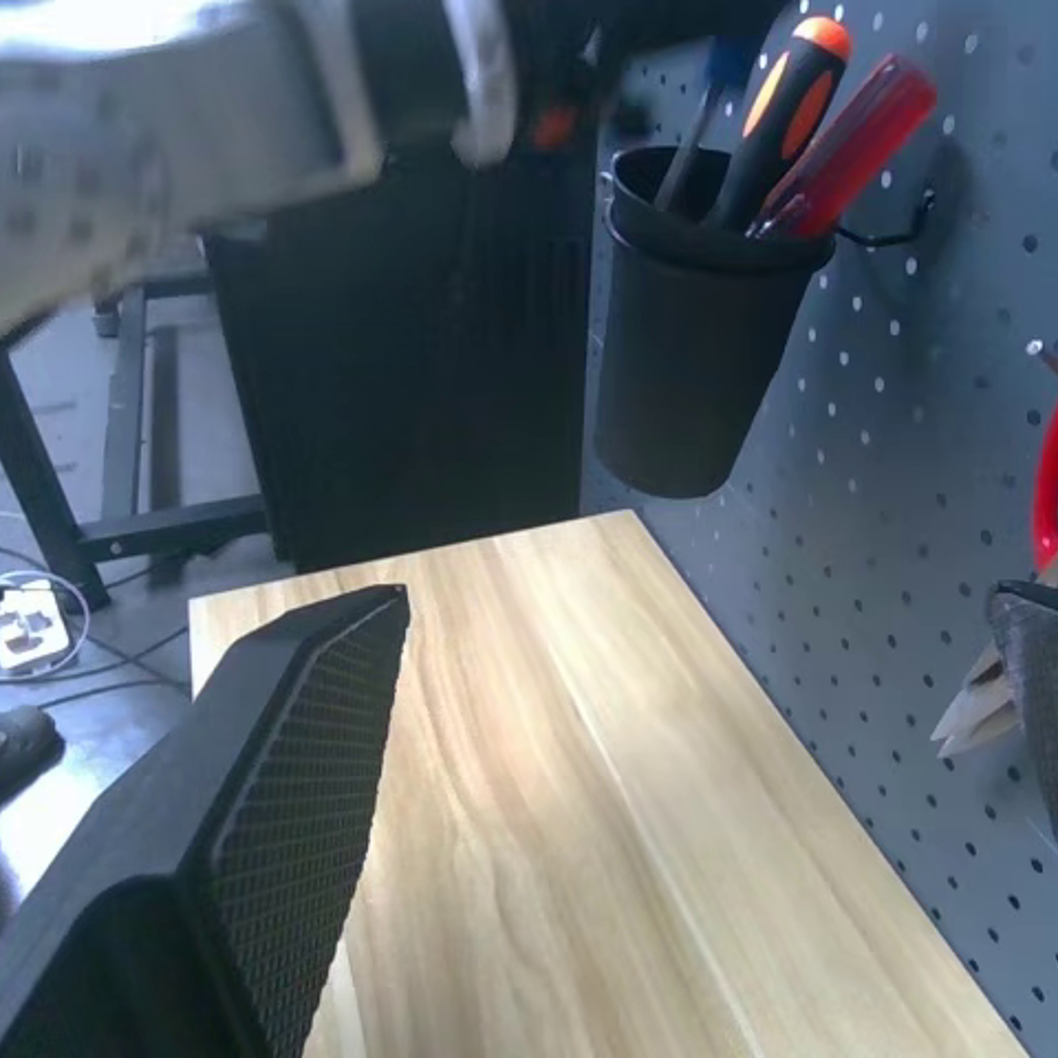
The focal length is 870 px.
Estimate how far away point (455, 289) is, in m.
0.686
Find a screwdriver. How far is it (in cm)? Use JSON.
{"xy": [783, 120], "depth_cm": 28.6}
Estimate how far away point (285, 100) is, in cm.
20.7
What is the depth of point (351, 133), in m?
0.219
